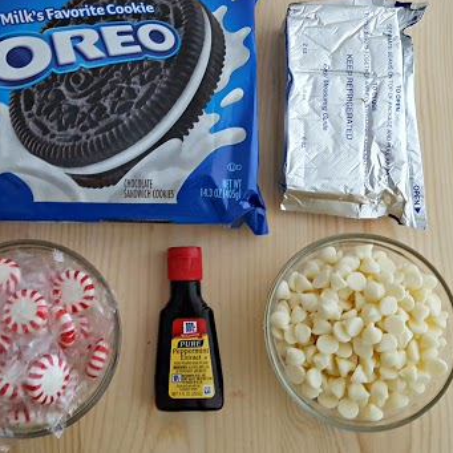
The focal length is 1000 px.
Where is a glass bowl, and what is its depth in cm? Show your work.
Position in the image: (94, 320)
Opposite edges: (20, 437), (33, 241)
Size in pixels = √((33 − 20)² + (437 − 241)²) = 196 px
Actual size ≈ 10.7 cm
Depth = focal length × actual size / size in pixels = 1000 × 10.7 / 196 = 54.6 cm
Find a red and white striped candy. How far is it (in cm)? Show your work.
Position in the image: (48, 379)
Opposite edges: (36, 400), (60, 356)
Size in pixels = √((60 − 36)² + (400 − 356)²) = 50 px
Actual size ≈ 2.6 cm
Depth = focal length × actual size / size in pixels = 1000 × 2.6 / 50 = 52.0 cm
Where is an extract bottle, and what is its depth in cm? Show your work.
Position in the image: (187, 340)
Opposite edges: (183, 247), (190, 409)
Size in pixels = √((190 − 183)² + (409 − 247)²) = 162 px
Actual size ≈ 8.9 cm
Depth = focal length × actual size / size in pixels = 1000 × 8.9 / 162 = 54.9 cm
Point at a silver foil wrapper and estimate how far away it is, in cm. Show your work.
Position in the image: (352, 109)
Opposite edges: (347, 0), (358, 215)
Size in pixels = √((358 − 347)² + (215 − 0)²) = 215 px
Actual size ≈ 12.4 cm
Depth = focal length × actual size / size in pixels = 1000 × 12.4 / 215 = 57.7 cm
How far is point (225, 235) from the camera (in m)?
0.576
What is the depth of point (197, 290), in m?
0.560
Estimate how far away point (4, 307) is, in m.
0.523
